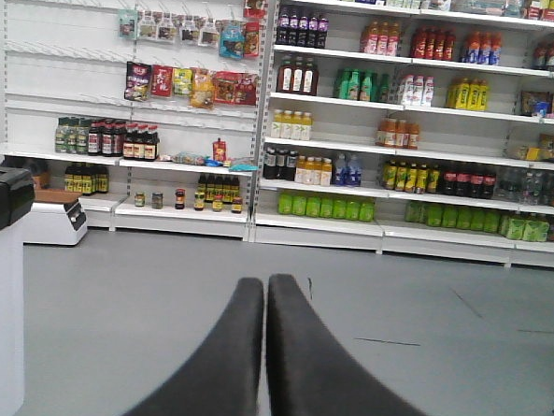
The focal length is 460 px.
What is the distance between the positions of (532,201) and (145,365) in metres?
2.73

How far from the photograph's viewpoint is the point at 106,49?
3079mm

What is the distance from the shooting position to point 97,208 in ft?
9.69

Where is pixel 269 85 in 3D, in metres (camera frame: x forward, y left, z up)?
(3.125, 0.051, 0.834)

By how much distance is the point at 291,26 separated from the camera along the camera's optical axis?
2.85 metres

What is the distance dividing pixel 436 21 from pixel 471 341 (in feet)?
6.59

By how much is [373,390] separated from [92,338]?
6.249 ft

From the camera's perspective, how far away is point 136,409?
6.4 cm

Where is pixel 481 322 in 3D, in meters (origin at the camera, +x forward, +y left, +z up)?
(2.315, -0.991, -0.552)

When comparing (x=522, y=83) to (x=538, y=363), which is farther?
(x=522, y=83)

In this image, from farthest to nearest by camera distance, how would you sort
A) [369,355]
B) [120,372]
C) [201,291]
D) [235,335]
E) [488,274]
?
1. [488,274]
2. [201,291]
3. [369,355]
4. [120,372]
5. [235,335]

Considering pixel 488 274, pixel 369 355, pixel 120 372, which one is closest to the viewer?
pixel 120 372

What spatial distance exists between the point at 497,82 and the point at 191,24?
211.1 centimetres

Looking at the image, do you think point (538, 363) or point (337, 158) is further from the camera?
point (337, 158)

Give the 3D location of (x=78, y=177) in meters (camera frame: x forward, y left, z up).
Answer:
(3.080, 1.326, 0.207)

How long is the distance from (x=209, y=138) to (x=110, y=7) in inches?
41.84

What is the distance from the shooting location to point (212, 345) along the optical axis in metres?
0.09

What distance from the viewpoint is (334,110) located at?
3.23m

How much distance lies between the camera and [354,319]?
217.1cm

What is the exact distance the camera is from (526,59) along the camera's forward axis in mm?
3182

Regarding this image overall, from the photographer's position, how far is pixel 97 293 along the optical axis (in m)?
2.13

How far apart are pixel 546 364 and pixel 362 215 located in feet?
4.88
